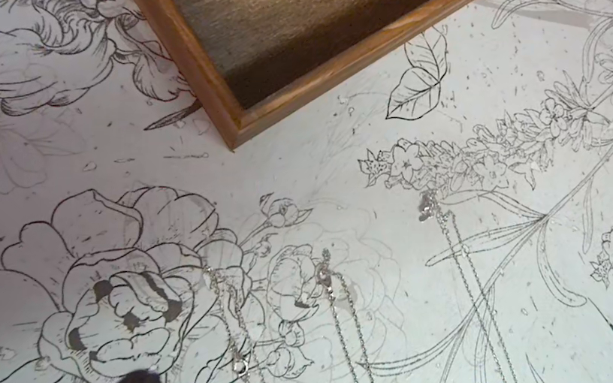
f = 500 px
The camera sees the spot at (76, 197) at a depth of 24.2 centimeters.
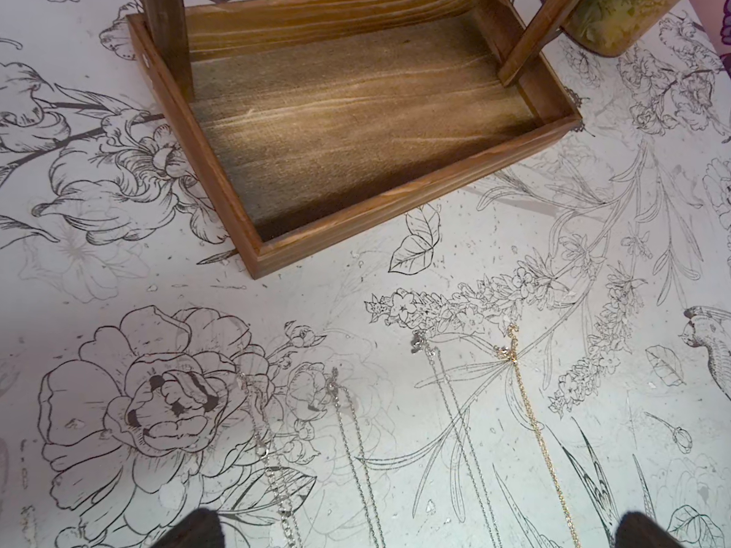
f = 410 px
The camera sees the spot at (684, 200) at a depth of 41.5 centimeters.
